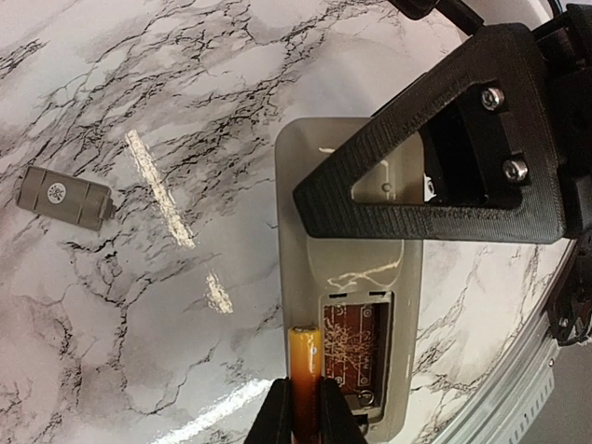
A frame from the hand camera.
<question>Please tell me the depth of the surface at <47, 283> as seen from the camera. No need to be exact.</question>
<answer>About 13 cm</answer>
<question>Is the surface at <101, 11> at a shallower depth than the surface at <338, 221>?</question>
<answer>No</answer>
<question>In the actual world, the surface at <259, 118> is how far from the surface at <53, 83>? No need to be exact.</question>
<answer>About 13 cm</answer>
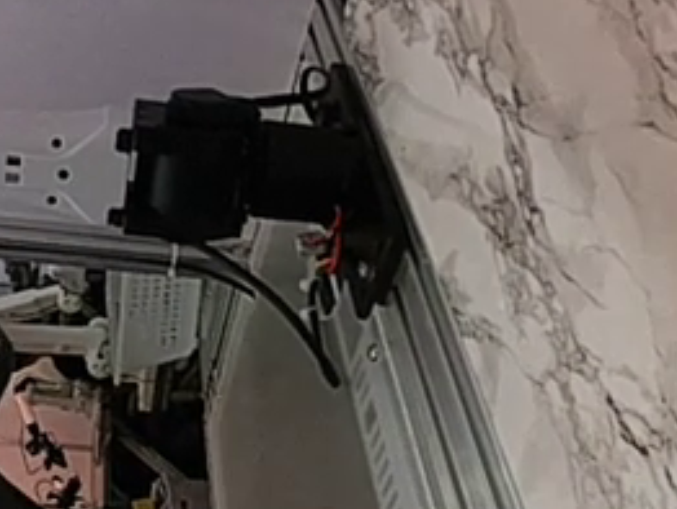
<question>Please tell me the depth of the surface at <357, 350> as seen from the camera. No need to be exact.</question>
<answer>About 54 cm</answer>
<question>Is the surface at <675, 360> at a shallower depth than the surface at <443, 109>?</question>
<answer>Yes</answer>
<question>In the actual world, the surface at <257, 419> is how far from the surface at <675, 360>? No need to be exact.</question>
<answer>About 56 cm</answer>
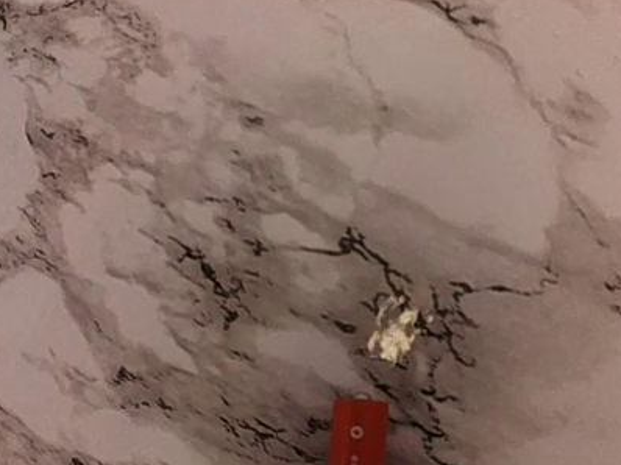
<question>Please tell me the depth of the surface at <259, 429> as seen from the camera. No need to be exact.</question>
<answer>About 10 cm</answer>
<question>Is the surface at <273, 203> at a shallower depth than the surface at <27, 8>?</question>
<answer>Yes</answer>
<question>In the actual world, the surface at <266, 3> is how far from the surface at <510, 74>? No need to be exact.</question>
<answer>About 6 cm</answer>
